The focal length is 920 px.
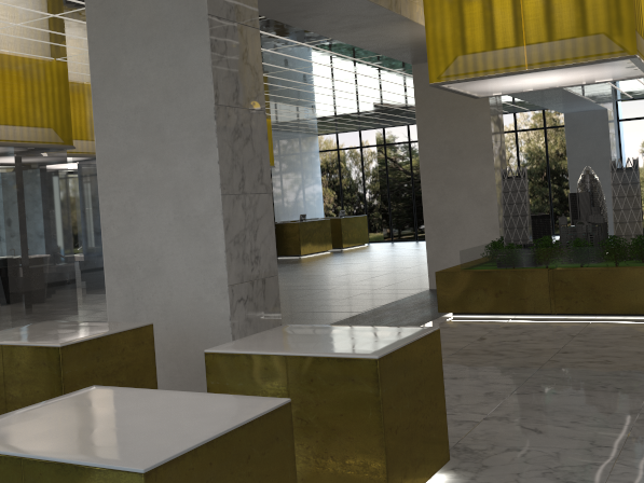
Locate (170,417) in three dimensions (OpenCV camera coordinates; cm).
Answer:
(-75, 90, 471)

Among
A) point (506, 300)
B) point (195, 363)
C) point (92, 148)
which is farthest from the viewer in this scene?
point (92, 148)

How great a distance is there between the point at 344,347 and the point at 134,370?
2.45 metres

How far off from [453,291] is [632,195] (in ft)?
12.8

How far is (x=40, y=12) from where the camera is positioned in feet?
50.8

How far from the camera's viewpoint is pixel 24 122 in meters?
19.0

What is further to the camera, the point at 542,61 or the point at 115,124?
the point at 542,61

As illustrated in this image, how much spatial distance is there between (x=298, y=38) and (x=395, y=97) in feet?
49.8

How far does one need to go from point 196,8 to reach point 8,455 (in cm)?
719

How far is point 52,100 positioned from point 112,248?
10.3 metres

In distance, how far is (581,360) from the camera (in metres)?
13.2

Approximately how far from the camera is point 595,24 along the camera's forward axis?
16580 millimetres

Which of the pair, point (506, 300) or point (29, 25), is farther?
point (506, 300)

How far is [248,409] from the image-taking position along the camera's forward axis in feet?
16.1

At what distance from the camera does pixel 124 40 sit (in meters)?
10.6

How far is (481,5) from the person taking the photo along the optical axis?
56.2 ft

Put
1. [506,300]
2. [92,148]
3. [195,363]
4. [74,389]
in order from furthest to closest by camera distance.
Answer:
[92,148] > [506,300] > [195,363] > [74,389]

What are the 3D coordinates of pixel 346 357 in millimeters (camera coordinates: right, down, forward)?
(140, 783, 6624)

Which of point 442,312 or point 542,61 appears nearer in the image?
point 542,61

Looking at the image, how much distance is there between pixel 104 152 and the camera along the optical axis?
10.8 m

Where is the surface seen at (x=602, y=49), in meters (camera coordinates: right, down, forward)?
(4.22, -3.07, 16.57)

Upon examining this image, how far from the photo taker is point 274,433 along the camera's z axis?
4.96 metres

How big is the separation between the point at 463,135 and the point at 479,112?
611mm
